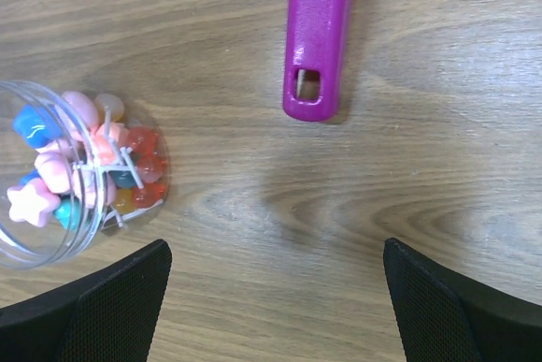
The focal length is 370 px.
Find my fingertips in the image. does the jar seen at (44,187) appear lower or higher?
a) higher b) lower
a) higher
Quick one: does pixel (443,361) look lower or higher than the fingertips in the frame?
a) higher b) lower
b) lower
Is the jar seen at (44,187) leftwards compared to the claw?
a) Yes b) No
a) Yes
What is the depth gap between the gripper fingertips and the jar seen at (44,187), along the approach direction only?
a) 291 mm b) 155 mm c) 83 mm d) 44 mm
d) 44 mm
